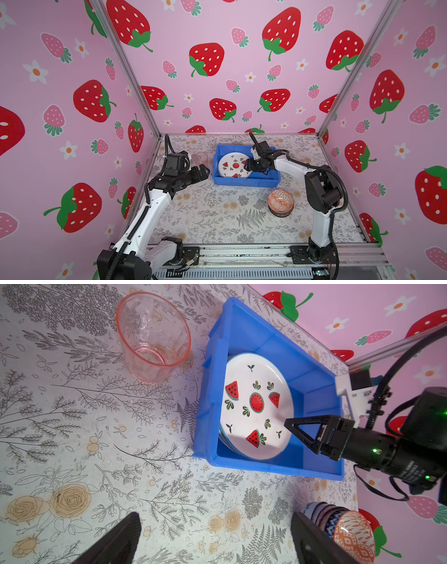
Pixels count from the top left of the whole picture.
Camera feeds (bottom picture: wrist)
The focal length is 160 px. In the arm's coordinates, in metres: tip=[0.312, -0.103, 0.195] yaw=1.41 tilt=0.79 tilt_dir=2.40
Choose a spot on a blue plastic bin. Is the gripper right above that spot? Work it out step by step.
Blue plastic bin: at (243, 330)
Going straight down, the gripper lands at: (158, 483)
Gap right in the picture: about 0.122 m
Gap up in the picture: about 0.255 m
Picture right, in the arm's axes = (cos(yaw), sin(yaw)) = (cos(1.41), sin(1.41)) = (0.160, 0.987)
Picture up, in the arm's axes = (-sin(yaw), cos(yaw)) = (-0.987, 0.160)
Move = gap right * picture right + gap up * picture up = 0.122 * (0.160, 0.987) + 0.255 * (-0.987, 0.160) = (-0.232, 0.161) m
New position = tip + move = (0.312, -0.103) + (-0.232, 0.161) = (0.080, 0.058) m
Length of the move = sqrt((-0.232)^2 + 0.161^2) = 0.282 m
Lined up (within 0.02 m)? 0.282 >= 0.02, so no
